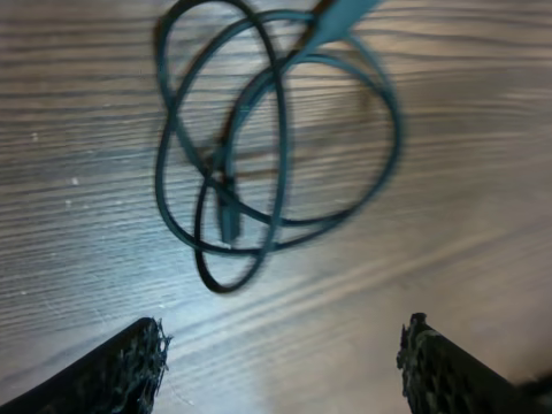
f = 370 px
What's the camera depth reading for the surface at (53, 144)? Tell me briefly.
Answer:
Depth: 6.0 inches.
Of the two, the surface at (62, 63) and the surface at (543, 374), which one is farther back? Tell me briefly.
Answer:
The surface at (543, 374), I'd say.
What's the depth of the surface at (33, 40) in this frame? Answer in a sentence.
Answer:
It's roughly 5.3 inches from the lens.
